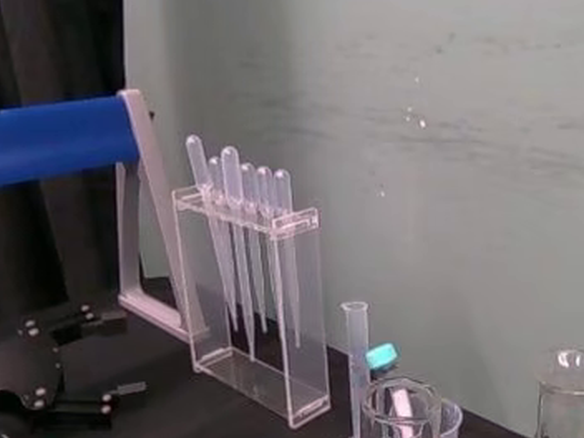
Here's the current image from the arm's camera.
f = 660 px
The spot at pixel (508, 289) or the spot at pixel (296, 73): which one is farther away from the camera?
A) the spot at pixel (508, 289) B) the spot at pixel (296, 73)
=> B
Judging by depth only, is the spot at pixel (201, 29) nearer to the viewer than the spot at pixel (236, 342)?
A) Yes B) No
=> B
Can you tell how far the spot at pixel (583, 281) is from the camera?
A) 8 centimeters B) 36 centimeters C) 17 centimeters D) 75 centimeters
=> D
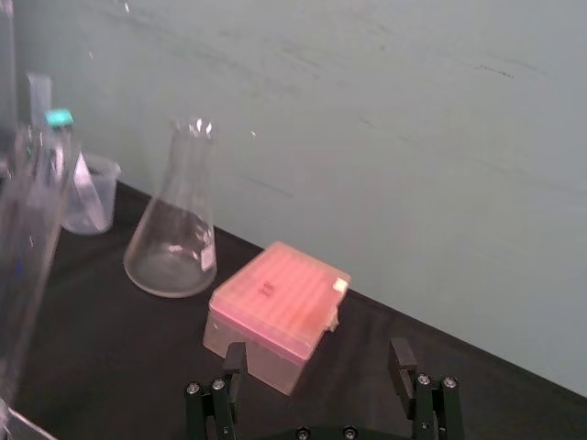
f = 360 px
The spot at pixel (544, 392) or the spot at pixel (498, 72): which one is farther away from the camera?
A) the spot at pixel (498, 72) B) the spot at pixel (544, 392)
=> A
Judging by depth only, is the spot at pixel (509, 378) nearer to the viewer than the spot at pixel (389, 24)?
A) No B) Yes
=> B
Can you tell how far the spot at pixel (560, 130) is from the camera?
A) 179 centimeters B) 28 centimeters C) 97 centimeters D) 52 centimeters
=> D
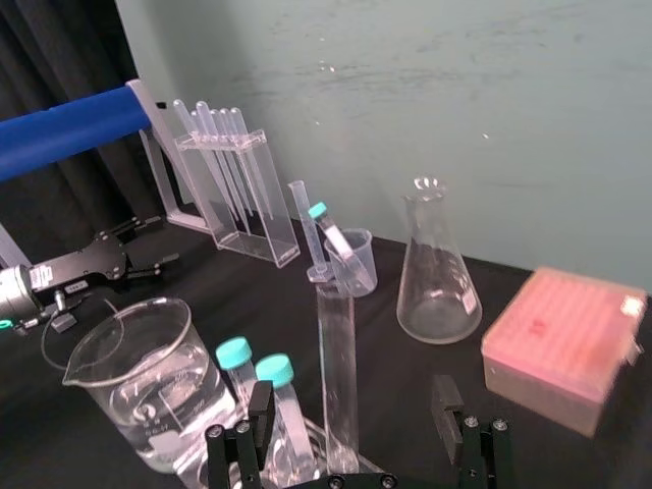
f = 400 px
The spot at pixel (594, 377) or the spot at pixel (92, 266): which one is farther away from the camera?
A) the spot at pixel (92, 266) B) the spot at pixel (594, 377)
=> A
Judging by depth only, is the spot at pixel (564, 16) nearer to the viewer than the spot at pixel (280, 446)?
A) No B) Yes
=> A
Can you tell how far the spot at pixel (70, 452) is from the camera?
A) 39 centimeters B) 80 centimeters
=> A
